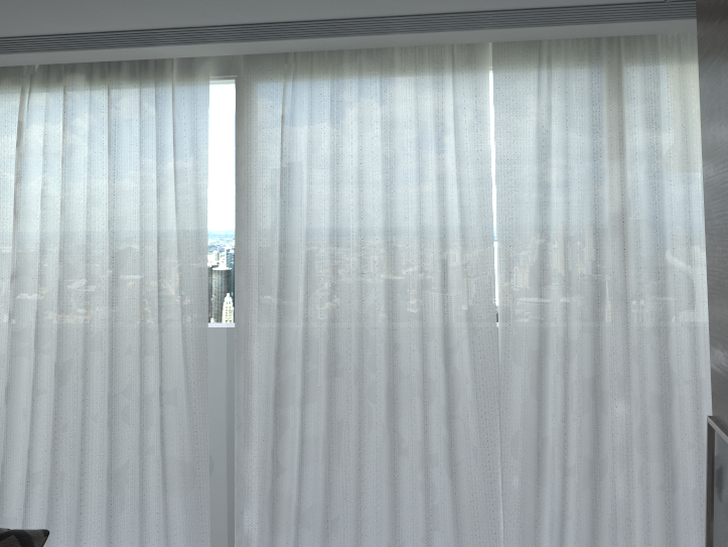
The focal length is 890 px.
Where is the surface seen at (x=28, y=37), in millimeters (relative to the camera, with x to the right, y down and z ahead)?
(-1340, -943, 3561)

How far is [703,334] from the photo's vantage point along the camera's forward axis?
3.62 m

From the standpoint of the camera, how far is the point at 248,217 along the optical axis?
3975 mm

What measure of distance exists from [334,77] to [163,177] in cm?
91

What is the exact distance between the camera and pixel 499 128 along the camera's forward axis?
12.3 ft

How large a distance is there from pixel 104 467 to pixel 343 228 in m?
1.57

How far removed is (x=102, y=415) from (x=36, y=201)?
41.0 inches

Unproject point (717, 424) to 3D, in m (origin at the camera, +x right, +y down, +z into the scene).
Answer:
(0.93, 0.40, 2.34)

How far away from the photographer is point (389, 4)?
310cm

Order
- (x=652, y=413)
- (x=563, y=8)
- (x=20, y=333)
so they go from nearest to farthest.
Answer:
1. (x=563, y=8)
2. (x=652, y=413)
3. (x=20, y=333)

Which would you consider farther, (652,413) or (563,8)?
(652,413)

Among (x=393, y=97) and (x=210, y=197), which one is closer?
(x=393, y=97)

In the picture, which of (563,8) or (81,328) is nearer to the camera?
(563,8)

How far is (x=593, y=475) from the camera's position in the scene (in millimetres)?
3670

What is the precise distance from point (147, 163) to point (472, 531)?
7.10ft

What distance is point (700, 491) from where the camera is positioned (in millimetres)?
3609

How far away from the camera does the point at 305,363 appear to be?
12.9 feet

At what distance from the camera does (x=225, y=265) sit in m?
4.17

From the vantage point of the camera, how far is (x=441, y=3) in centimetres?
308

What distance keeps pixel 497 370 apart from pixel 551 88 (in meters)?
1.21

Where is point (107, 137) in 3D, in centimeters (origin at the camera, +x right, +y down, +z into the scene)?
(-120, -64, 420)

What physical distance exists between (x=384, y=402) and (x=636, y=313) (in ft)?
3.71

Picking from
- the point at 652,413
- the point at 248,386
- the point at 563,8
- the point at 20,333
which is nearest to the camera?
the point at 563,8
